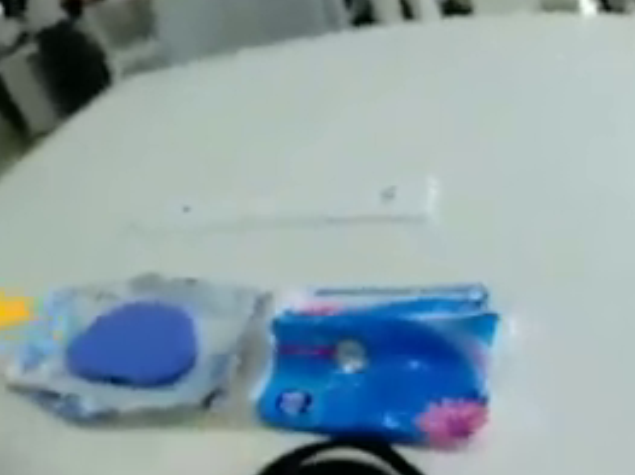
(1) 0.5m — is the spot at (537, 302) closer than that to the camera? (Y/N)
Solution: Y
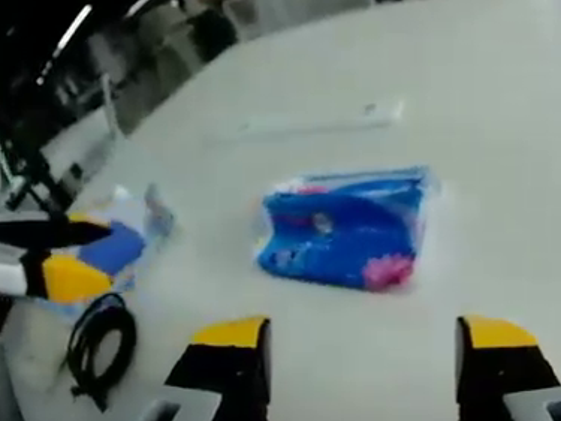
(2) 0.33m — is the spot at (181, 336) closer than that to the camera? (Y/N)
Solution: Y
